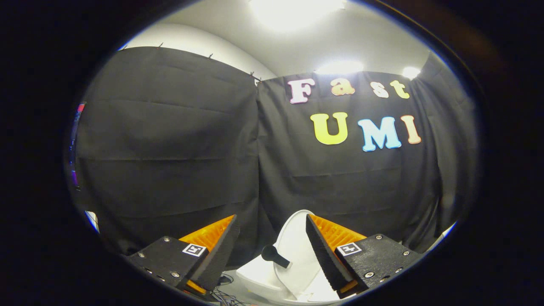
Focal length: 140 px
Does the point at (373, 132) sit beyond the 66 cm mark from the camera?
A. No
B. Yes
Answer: B.
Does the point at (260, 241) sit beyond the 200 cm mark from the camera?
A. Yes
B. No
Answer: B.
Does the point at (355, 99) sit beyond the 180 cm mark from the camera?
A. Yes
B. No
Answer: B.
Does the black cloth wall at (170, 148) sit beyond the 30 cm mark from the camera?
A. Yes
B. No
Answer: A.
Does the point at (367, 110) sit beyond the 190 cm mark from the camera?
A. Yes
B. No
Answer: B.
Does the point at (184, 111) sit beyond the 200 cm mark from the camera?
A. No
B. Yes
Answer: A.
